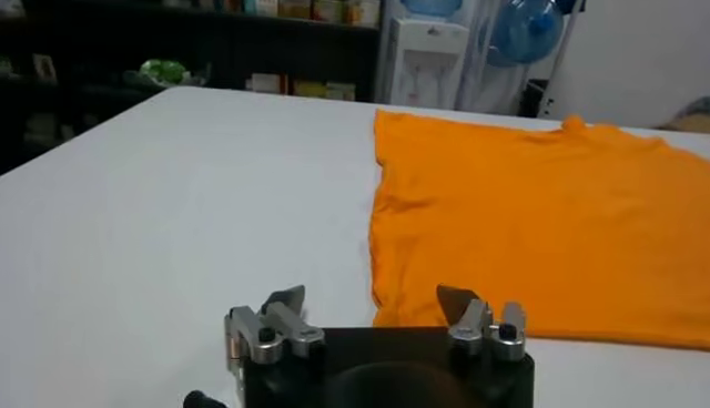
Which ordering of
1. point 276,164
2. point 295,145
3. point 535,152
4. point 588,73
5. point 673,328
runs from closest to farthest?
point 673,328, point 276,164, point 295,145, point 535,152, point 588,73

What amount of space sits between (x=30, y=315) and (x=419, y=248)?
0.846 ft

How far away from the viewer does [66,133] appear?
189.6 centimetres

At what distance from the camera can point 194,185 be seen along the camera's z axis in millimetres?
357

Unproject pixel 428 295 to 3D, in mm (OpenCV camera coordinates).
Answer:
(50, 58, 250)

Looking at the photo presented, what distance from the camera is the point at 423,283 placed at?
0.854ft

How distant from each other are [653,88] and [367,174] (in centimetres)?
228.1

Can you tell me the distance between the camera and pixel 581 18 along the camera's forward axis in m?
1.777

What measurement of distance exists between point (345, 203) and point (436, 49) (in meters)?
1.349

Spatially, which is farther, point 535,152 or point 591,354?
point 535,152

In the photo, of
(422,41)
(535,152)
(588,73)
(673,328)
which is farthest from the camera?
(588,73)

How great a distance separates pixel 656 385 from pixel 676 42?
237.0cm

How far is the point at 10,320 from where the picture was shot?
0.208 meters

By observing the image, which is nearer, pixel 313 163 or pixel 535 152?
pixel 313 163

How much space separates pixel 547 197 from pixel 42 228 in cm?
46.7

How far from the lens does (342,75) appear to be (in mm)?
1859

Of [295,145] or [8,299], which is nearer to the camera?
[8,299]

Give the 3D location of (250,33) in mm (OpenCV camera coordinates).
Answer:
(-513, -857, 1773)

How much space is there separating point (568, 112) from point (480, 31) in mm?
747

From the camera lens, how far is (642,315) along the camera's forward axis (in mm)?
253

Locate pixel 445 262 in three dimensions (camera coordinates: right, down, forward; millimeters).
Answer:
(70, 41, 284)

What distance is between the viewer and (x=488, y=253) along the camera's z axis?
0.979 ft

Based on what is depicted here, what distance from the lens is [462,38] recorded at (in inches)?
58.07
